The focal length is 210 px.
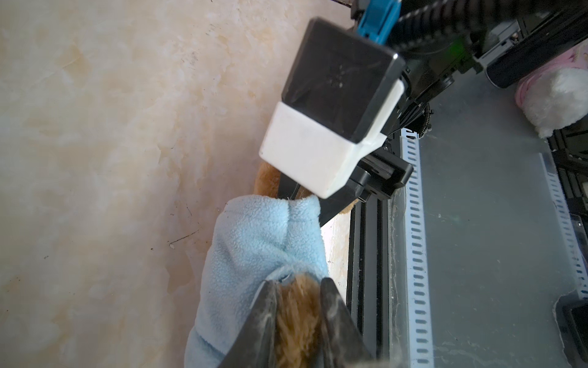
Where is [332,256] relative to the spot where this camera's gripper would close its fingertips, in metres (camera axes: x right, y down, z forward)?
(0.051, 0.059, 0.201)

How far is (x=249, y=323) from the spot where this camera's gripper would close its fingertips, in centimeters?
2.8

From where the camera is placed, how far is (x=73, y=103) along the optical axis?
0.271 m

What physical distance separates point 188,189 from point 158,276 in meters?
0.101

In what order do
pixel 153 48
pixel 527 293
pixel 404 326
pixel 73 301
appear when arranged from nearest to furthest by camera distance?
pixel 73 301 → pixel 404 326 → pixel 153 48 → pixel 527 293

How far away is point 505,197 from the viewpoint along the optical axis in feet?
1.338

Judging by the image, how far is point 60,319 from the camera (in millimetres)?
209

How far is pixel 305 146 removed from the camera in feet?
0.226

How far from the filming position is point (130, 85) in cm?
29.7

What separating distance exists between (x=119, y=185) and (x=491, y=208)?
0.611m

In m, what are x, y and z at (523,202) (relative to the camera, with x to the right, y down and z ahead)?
(0.461, 0.053, 0.416)

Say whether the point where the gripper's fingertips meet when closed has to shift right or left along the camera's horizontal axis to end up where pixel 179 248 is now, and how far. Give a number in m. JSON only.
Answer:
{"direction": "left", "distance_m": 0.144}

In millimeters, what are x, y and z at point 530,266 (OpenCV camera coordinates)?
(423, 156, 371)

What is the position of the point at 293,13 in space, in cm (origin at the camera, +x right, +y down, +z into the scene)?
(-0.8, -31.3, 42.3)

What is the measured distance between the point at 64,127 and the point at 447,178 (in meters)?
0.596

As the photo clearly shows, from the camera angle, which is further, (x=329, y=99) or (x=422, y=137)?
(x=422, y=137)

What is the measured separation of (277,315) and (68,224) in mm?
294

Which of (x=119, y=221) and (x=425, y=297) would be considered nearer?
(x=119, y=221)

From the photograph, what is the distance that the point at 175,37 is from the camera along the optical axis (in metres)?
0.338

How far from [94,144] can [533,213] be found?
30.01 inches

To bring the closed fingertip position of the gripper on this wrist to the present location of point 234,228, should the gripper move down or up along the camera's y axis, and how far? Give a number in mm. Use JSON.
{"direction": "up", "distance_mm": 21}

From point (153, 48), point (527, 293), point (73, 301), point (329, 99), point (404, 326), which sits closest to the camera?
point (329, 99)

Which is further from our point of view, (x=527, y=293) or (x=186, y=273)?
(x=527, y=293)

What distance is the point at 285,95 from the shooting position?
0.223ft

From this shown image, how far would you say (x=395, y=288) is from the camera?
30.0 cm

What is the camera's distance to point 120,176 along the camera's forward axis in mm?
259

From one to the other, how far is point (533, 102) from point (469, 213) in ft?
1.073
